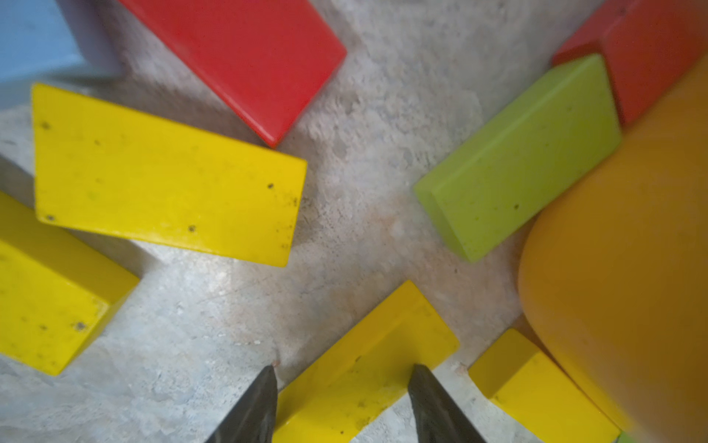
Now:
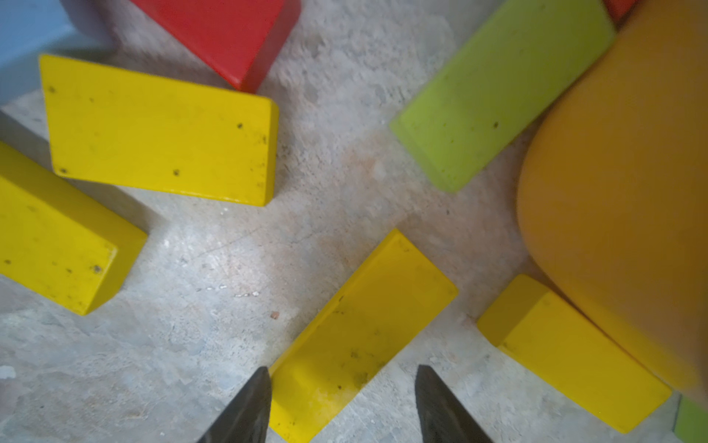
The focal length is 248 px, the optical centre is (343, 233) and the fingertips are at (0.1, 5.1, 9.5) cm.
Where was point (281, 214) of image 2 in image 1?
[295, 264]
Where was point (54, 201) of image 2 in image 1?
[34, 251]
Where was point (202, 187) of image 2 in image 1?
[219, 245]
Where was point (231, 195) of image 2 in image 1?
[251, 254]
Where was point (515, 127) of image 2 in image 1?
[532, 210]
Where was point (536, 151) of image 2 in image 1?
[544, 230]
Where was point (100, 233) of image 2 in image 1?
[89, 286]
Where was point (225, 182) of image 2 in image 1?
[246, 241]
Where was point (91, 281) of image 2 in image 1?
[71, 340]
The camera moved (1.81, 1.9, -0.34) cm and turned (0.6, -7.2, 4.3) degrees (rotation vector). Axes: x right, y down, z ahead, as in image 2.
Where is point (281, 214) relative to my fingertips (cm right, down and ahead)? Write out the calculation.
Match in image 1: (295, 264)
Lens distortion: small
With the camera's turn undone = (295, 264) rotated by (-0.6, 7.2, -4.3) degrees = (329, 268)
Parallax in y = 268 - 214 = 54 px
Pixels from centre = 268 - 233 = 35 px
Depth = (focal length × move down - pixels from centre × move ahead) / parallax = (248 × 1.9 - 35 × (-0.34)) / 54 = (471.2 - (-11.9)) / 54 = 483.1 / 54 = 8.9 cm
Right of the camera = (x - centre x) × depth / focal length = (281 - 343) × 8.9 / 248 = -2.2 cm
Down from the camera = (y - centre y) × depth / focal length = (214 - 233) × 8.9 / 248 = -0.7 cm
From the fingertips = (right, down, depth) - fingertips = (-2.2, -0.7, 8.9) - (0.1, 5.1, 9.5) = (-2.3, -5.8, -0.6) cm
Between the fingers? no
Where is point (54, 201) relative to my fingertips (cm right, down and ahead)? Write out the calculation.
Match in image 1: (34, 251)
Lens distortion: small
With the camera's turn undone = (34, 251) rotated by (-0.6, 7.2, -4.3) degrees = (105, 270)
Parallax in y = 270 - 201 = 69 px
Pixels from centre = 270 - 233 = 37 px
Depth = (focal length × move down - pixels from centre × move ahead) / parallax = (248 × 1.9 - 37 × (-0.34)) / 69 = (471.2 - (-12.58)) / 69 = 483.78 / 69 = 7.0 cm
Right of the camera = (x - centre x) × depth / focal length = (54 - 343) × 7.0 / 248 = -8.2 cm
Down from the camera = (y - centre y) × depth / focal length = (201 - 233) × 7.0 / 248 = -0.9 cm
From the fingertips = (right, down, depth) - fingertips = (-8.2, -0.9, 7.0) - (0.1, 5.1, 9.5) = (-8.3, -6.0, -2.5) cm
Between the fingers? no
